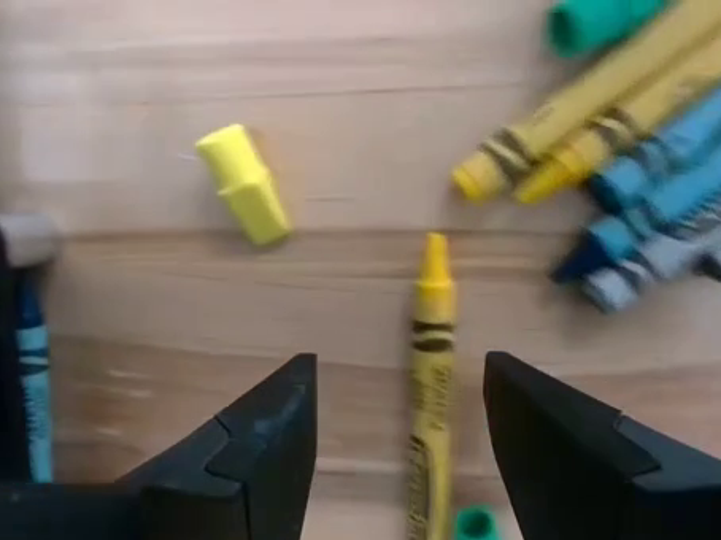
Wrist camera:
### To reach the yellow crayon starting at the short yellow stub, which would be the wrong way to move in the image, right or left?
left

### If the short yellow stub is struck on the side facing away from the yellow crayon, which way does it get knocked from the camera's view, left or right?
right

